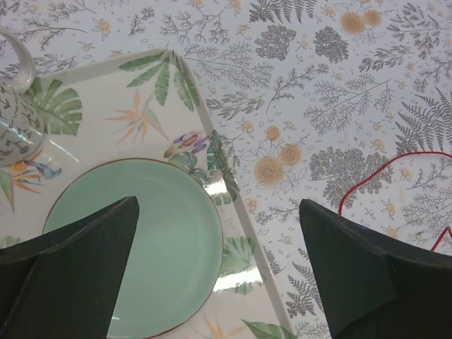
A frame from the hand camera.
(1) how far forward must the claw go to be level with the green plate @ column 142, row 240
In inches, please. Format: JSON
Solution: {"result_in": 2.5}
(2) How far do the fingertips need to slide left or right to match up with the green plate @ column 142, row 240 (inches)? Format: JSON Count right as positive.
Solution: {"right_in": -3.5}
